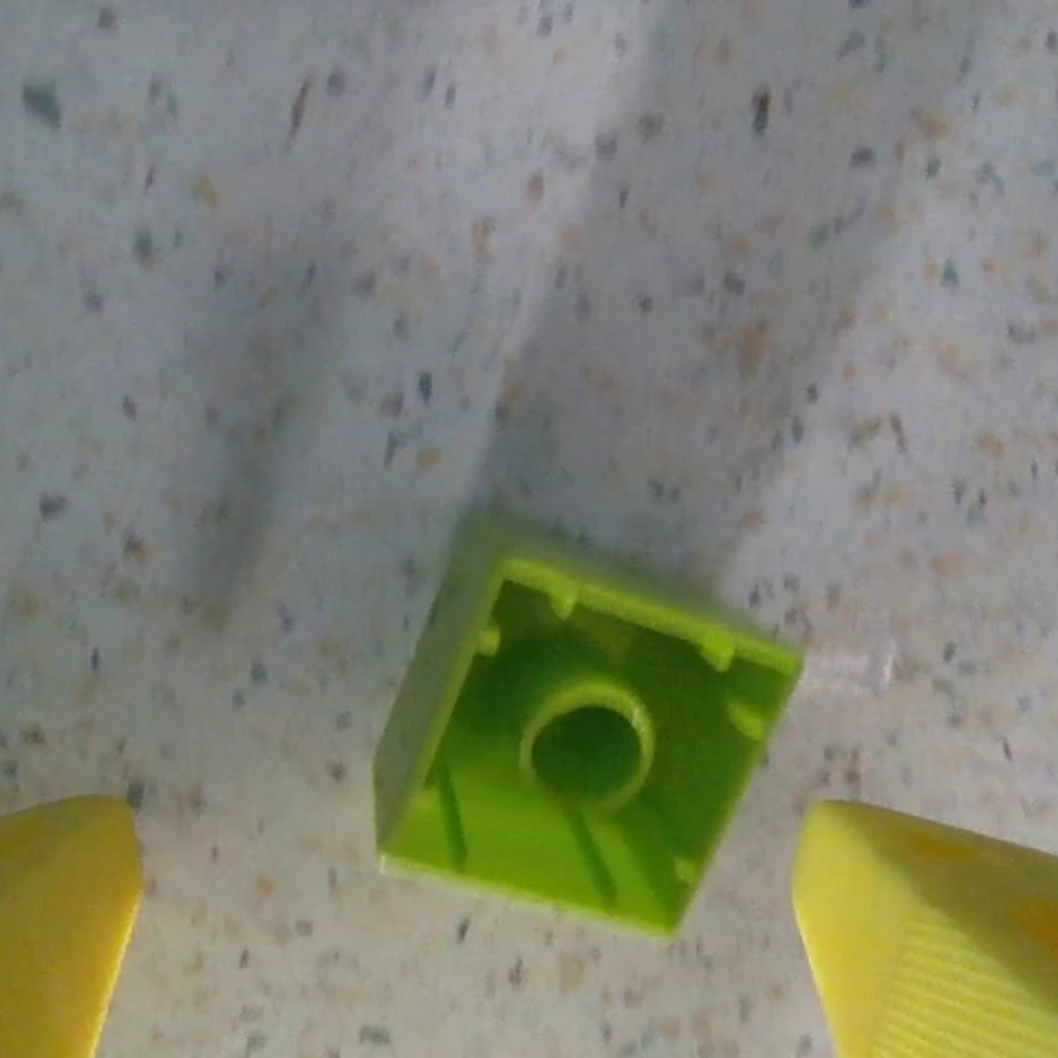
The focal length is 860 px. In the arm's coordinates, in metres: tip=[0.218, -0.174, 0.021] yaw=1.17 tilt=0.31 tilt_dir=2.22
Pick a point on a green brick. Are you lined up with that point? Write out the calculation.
Green brick: at (574, 730)
Where the gripper would land: (463, 843)
Offset right in the image ≈ 0.012 m
Offset up in the image ≈ 0.014 m
Image right, in the arm's axes = (cos(yaw), sin(yaw)) = (cos(1.17), sin(1.17)) = (0.390, 0.921)
Image up, in the arm's axes = (-sin(yaw), cos(yaw)) = (-0.921, 0.390)
Move = offset right × image right + offset up × image up = 0.012 × (0.390, 0.921) + 0.014 × (-0.921, 0.390) = (-0.008, 0.017) m
New position = tip + move = (0.218, -0.174) + (-0.008, 0.017) = (0.210, -0.157) m
Length of the move = √((-0.008)² + 0.017²) = 0.019 m
Lined up (within 0.02 m)? 0.019 < 0.02, so yes
